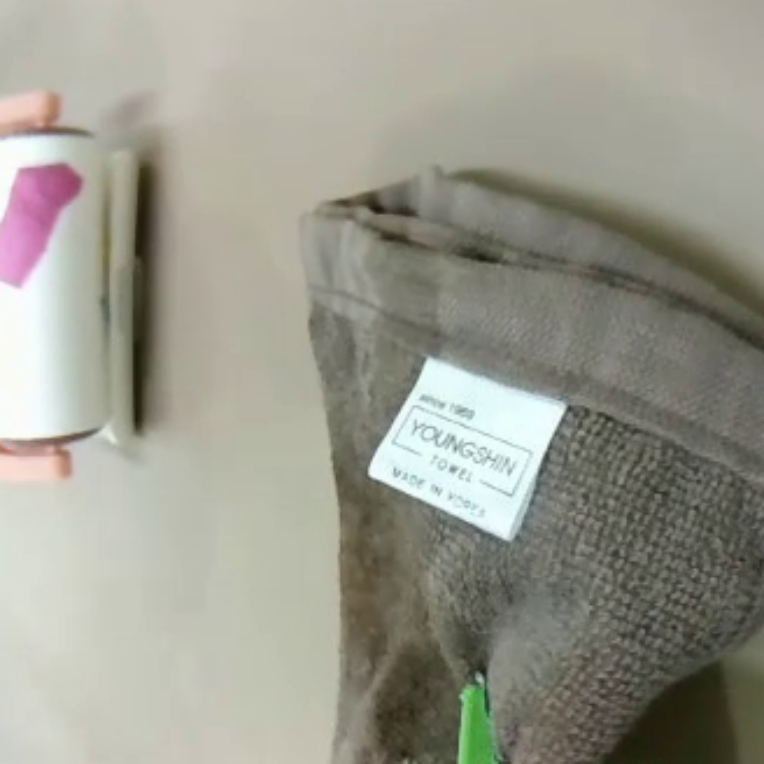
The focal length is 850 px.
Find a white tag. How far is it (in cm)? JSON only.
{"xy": [467, 441], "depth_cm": 14.5}
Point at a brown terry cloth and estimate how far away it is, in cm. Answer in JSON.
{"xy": [706, 464], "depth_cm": 12.5}
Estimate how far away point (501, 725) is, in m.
0.12
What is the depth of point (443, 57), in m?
0.19
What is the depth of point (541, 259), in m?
0.15
